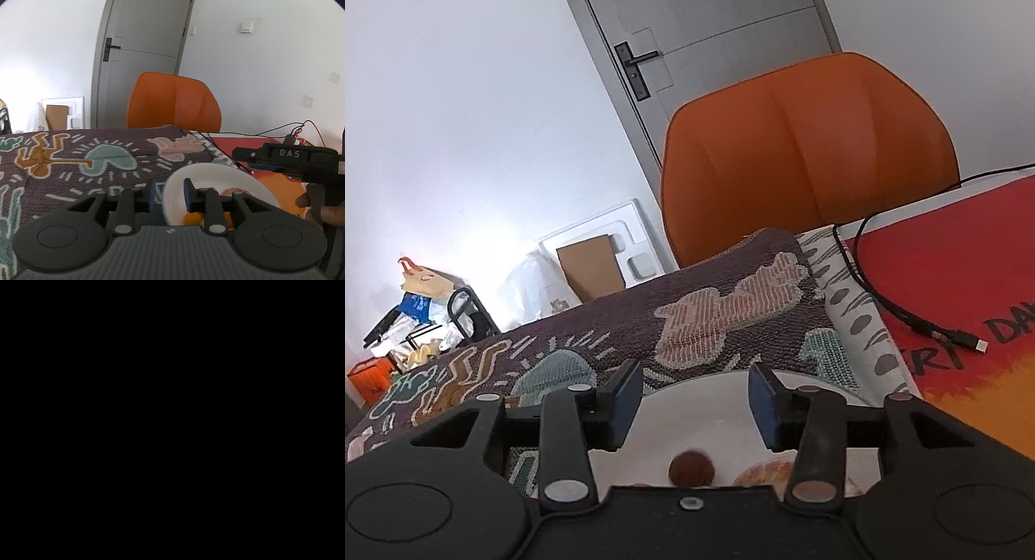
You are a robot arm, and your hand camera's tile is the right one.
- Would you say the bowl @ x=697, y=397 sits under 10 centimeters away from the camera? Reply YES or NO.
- NO
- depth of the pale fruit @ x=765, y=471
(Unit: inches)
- 7.6 inches
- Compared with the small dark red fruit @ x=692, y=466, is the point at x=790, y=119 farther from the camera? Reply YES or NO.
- YES
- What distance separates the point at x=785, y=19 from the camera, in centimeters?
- 132.9 centimeters
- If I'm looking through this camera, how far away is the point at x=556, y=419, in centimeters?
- 8.0 centimeters
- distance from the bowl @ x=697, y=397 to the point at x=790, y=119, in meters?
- 0.550 meters
